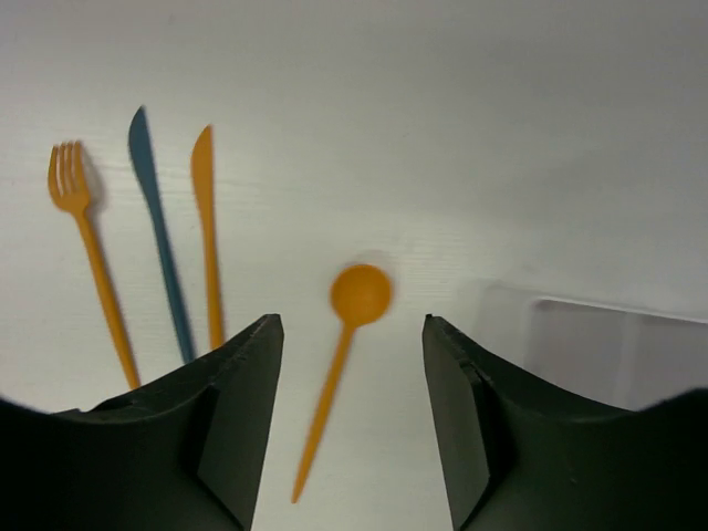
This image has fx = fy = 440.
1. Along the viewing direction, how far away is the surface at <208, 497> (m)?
0.08 metres.
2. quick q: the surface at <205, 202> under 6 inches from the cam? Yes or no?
No.
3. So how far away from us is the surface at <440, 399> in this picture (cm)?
12 centimetres.
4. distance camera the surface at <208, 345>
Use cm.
31 centimetres.
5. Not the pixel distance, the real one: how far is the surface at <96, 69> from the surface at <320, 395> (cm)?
27 centimetres.
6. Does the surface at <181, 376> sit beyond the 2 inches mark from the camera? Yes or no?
Yes.
